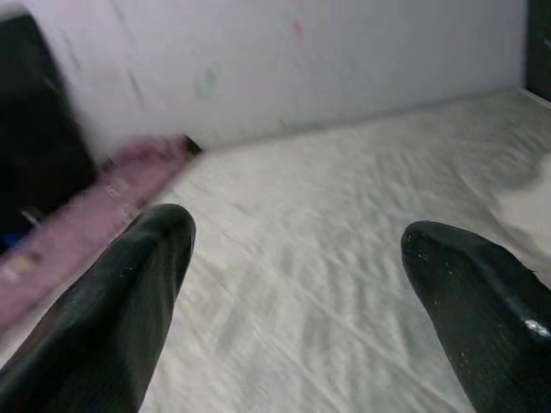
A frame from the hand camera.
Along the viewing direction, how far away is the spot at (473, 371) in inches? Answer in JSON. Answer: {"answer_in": 3}
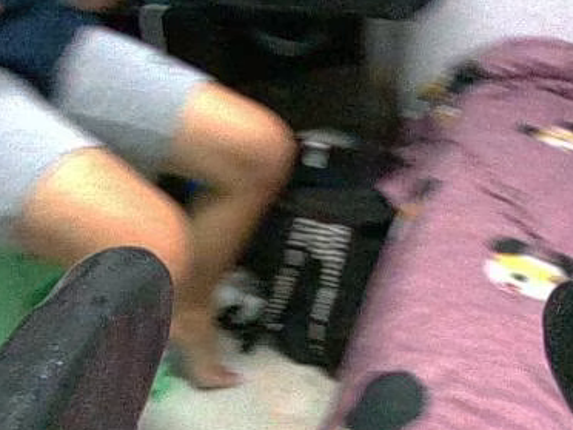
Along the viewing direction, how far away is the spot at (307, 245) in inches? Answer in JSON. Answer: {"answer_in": 46}
